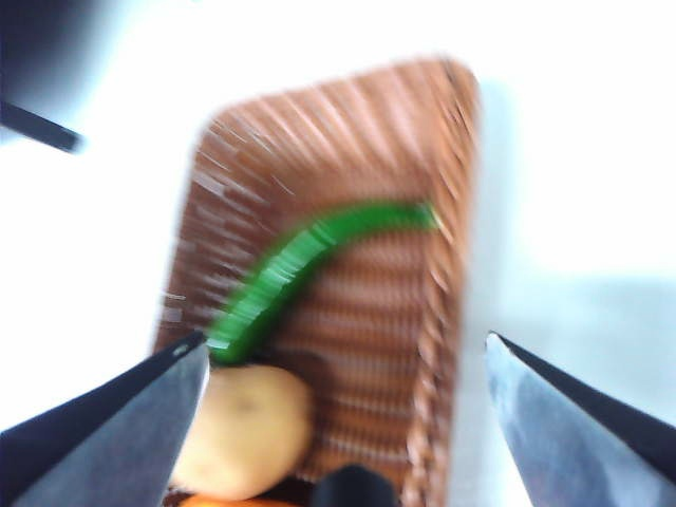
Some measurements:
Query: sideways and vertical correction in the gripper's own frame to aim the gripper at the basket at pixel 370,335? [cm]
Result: 1.5 cm right, then 7.6 cm down
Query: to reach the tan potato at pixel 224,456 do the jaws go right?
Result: no
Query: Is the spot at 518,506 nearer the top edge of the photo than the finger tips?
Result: no
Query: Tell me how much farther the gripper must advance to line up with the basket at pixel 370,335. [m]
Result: 0.131 m
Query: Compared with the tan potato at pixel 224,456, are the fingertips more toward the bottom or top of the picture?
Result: top
